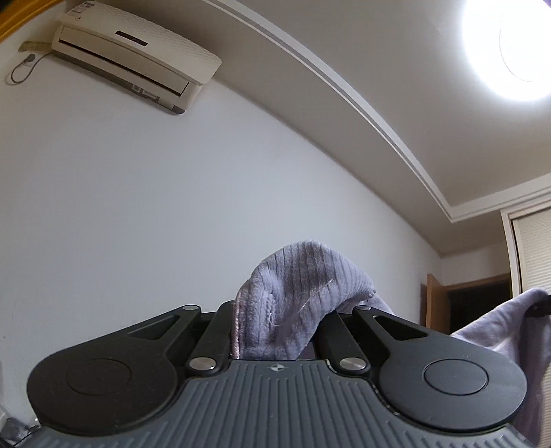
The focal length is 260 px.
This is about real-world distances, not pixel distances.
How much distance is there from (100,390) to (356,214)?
1515mm

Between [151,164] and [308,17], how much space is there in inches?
36.83

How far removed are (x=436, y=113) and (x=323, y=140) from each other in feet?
2.343

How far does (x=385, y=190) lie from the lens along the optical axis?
66.43 inches

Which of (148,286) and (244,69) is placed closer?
(148,286)

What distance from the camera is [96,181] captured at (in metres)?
0.679

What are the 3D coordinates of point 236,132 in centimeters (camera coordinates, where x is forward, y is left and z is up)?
(106.9, 17.6, 41.8)

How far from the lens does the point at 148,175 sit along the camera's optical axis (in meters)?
0.798

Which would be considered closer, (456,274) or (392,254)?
(392,254)

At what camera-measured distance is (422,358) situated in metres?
0.056

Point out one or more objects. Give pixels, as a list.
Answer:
- lavender garment [296, 296]

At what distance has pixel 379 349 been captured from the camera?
0.067 meters

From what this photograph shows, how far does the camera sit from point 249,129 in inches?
43.93

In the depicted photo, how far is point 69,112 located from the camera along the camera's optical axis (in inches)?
24.79

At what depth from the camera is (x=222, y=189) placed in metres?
0.968

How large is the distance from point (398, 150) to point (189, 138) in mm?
1177

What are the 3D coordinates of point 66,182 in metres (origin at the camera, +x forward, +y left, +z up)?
(0.609, 0.675, 0.142)

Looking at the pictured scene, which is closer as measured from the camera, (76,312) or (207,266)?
(76,312)
